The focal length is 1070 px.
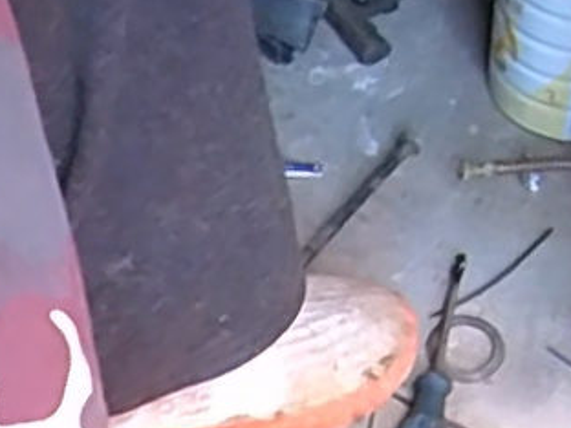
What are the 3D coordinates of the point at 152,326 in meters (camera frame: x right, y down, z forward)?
(-0.066, 0.056, 0.538)

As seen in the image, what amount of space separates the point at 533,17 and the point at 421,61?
0.492ft

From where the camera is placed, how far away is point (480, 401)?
650 millimetres

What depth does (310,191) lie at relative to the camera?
765 mm

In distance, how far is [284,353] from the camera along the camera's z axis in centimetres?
62.0

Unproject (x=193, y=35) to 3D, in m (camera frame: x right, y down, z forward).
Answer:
(-0.038, -0.073, 0.442)

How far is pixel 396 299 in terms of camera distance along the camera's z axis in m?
0.655

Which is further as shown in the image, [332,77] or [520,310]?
[332,77]

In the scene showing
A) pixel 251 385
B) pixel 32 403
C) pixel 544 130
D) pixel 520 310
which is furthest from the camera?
pixel 544 130

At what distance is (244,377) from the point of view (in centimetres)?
61.3

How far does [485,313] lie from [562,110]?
0.534ft

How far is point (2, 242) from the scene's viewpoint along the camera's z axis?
0.989 feet

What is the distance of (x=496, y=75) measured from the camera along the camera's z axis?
78.1 centimetres

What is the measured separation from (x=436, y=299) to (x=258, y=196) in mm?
231

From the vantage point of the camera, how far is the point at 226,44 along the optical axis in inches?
17.62

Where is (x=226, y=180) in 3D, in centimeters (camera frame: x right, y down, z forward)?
(-2.7, -1.6, 49.8)

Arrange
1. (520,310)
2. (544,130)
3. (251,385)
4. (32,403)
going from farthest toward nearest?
(544,130) → (520,310) → (251,385) → (32,403)

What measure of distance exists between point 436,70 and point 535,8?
149mm

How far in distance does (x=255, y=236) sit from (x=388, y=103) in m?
0.323

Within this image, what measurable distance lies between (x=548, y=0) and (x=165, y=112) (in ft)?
1.068

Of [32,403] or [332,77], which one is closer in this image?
[32,403]

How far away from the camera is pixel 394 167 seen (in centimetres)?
76.9
